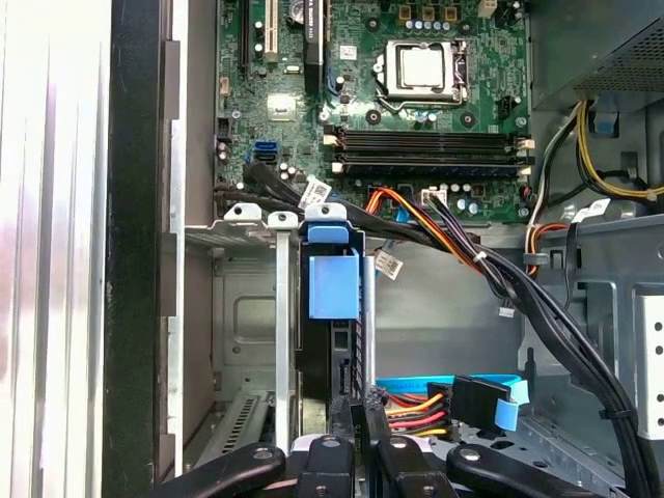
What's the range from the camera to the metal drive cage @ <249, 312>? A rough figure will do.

319 millimeters.

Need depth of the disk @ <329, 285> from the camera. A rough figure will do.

170 millimeters.

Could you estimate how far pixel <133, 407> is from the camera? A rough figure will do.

147 millimeters.

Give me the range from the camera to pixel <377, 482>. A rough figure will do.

108 millimeters.

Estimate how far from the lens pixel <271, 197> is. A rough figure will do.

258 millimeters.

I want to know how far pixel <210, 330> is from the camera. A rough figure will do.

306 millimeters.

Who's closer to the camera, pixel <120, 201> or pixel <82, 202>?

Pixel <120, 201>.

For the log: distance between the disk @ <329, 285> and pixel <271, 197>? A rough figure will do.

107 millimeters.

